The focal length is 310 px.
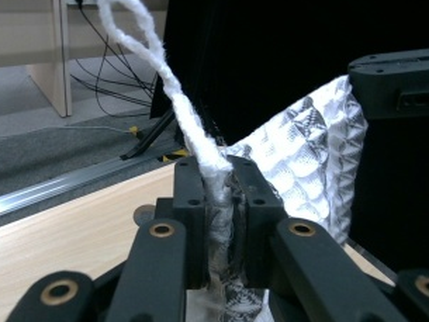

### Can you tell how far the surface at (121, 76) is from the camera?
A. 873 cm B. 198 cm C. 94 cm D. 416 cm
B.

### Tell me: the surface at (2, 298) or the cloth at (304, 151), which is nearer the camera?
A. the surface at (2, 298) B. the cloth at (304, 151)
B.

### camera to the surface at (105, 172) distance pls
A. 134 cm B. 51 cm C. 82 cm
A.

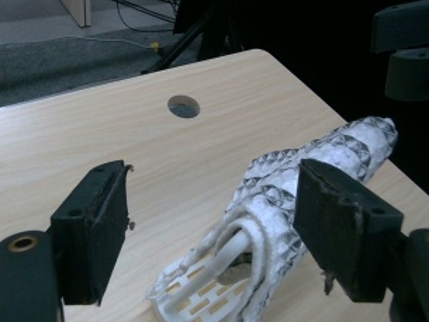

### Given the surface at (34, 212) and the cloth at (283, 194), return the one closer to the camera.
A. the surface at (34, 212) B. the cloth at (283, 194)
B.

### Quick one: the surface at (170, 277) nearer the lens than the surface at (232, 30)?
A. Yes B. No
A.

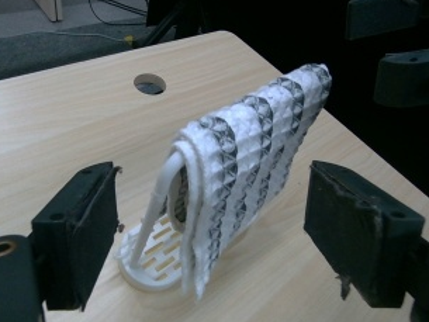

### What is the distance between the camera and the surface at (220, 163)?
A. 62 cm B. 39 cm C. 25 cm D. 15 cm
D.

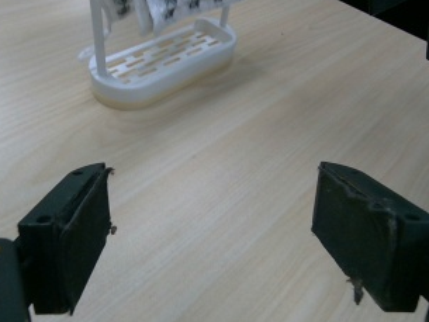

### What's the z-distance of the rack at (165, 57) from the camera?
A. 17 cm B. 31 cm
B.

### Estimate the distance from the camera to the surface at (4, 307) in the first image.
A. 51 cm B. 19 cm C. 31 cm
C.

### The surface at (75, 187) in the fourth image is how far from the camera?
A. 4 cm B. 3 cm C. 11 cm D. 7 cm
D.

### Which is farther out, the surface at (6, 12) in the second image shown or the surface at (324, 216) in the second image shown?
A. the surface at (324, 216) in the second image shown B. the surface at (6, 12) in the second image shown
B.

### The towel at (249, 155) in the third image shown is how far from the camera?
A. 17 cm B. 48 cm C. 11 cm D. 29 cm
A.

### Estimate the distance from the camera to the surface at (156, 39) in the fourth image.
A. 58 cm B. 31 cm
B.

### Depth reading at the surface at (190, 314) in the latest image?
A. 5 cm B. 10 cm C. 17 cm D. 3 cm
C.

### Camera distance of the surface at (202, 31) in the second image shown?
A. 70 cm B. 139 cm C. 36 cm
B.

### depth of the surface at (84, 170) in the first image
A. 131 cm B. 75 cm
A.

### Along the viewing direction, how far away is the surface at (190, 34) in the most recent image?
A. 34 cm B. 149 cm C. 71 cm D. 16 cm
A.

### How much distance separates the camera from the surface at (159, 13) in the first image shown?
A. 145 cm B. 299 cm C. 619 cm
A.

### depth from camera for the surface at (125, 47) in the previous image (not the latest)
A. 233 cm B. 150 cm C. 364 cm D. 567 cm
B.

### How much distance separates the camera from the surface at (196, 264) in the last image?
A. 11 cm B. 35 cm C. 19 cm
C.

